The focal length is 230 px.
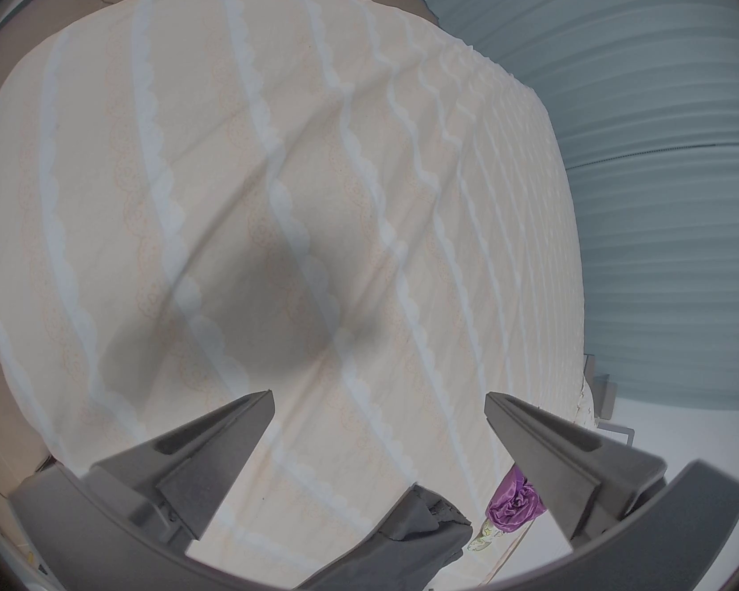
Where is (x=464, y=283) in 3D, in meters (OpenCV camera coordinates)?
(0.109, -0.013, 0.252)

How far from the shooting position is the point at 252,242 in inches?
5.15

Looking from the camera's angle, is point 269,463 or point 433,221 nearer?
point 269,463

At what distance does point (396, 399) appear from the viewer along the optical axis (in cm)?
20.3

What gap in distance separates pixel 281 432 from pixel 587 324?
1860 millimetres

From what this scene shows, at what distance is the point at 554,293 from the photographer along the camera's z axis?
1.626ft

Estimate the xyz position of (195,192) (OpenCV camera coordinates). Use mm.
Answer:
(-102, -59, 108)

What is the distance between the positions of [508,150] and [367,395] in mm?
467

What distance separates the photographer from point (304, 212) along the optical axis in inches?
5.85

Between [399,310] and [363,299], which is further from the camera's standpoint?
[399,310]

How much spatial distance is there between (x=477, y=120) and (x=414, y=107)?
5.96 inches

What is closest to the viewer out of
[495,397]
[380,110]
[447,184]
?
[495,397]

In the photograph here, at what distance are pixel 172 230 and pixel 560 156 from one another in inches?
47.59

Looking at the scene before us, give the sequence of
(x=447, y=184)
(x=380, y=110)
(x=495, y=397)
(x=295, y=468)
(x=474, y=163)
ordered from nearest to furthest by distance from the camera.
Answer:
(x=495, y=397), (x=295, y=468), (x=380, y=110), (x=447, y=184), (x=474, y=163)

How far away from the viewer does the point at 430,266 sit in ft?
0.716

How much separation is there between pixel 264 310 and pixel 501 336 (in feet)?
1.045

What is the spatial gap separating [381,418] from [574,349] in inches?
41.61

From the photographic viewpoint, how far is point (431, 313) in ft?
0.727

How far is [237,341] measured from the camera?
0.421ft

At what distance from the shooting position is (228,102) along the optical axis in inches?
4.33

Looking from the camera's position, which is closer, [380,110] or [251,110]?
[251,110]

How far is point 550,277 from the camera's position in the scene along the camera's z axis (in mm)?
470

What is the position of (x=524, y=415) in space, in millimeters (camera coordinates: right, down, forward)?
(52, 41, 64)
